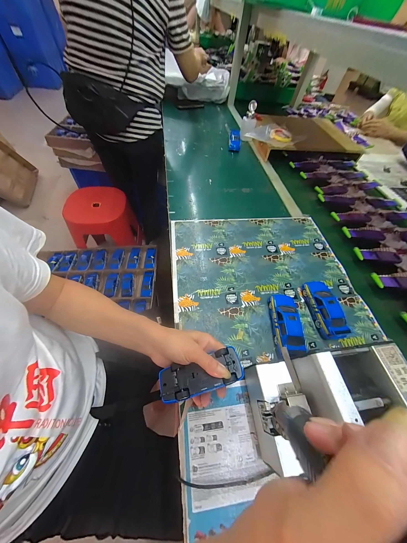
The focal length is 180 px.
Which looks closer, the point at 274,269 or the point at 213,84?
the point at 274,269

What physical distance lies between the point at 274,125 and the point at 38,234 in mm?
973

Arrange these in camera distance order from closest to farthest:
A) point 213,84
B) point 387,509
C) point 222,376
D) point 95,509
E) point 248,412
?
point 387,509 < point 222,376 < point 248,412 < point 95,509 < point 213,84

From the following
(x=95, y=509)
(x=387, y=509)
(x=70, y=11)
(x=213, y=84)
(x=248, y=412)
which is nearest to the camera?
(x=387, y=509)

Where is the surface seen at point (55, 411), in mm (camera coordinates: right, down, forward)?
(-230, 217, 284)

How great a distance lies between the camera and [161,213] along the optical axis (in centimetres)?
140.7

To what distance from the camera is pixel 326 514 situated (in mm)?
67

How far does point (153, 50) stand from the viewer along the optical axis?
66.4 centimetres

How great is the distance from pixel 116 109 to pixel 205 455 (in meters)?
0.97

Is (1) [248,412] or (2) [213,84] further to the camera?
(2) [213,84]

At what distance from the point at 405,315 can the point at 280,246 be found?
1.015 feet

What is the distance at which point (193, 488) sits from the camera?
0.853ft

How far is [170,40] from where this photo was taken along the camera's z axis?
2.264 ft

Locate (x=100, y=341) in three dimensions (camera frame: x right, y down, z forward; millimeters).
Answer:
(-266, 181, 471)

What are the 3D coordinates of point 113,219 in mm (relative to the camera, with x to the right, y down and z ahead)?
(-455, -264, 925)

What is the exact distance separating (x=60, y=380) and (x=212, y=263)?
37.0 cm

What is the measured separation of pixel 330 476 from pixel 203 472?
0.29 metres

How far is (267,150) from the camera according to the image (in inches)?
29.61

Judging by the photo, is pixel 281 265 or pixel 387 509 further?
pixel 281 265

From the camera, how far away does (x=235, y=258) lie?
489 millimetres

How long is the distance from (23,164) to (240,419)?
262.5cm

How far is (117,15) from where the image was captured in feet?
1.90

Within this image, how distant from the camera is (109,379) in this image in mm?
435
